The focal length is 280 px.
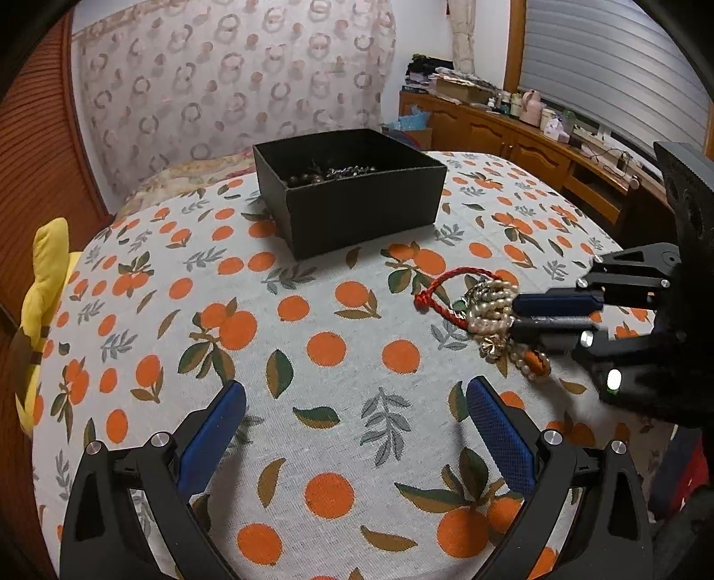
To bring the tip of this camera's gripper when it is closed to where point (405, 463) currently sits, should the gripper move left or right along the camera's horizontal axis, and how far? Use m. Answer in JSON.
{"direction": "right", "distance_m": 0.022}

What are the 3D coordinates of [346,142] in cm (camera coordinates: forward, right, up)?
(25.5, -1.2, 17.1)

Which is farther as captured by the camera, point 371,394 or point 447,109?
point 447,109

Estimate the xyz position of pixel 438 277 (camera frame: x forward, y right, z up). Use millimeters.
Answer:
(183, 56, 18)

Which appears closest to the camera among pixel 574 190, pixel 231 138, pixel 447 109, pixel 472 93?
pixel 574 190

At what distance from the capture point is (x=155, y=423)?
0.107 meters

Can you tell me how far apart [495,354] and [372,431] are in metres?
0.083

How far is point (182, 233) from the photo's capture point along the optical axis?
217mm

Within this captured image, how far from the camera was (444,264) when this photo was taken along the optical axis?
19.5cm

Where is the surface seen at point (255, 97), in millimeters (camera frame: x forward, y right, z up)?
(1408, -709, 1440)

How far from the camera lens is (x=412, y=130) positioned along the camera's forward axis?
158.5 cm

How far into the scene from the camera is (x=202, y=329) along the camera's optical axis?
0.491 ft

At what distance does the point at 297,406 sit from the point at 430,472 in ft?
0.230

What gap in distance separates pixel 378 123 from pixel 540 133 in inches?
51.05

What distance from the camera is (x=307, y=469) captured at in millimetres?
104

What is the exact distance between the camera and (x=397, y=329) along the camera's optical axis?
0.512 feet

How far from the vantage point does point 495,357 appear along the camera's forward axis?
0.469ft

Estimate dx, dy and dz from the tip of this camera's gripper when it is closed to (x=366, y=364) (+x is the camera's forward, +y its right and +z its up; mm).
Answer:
(10, 5, 3)

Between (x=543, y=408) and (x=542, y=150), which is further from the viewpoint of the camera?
(x=542, y=150)

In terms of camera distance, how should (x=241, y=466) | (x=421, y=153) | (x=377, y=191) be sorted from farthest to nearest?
1. (x=421, y=153)
2. (x=377, y=191)
3. (x=241, y=466)

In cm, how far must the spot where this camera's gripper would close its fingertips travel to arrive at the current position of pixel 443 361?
4.9

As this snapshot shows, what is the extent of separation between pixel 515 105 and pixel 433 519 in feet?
6.702

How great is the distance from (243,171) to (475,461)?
123.6 cm

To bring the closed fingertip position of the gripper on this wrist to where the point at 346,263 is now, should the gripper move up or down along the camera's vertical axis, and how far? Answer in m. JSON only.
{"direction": "up", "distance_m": 0.063}

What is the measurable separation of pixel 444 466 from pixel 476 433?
0.077ft

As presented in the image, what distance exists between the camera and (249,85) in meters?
1.326

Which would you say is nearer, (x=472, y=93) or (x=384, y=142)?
(x=384, y=142)
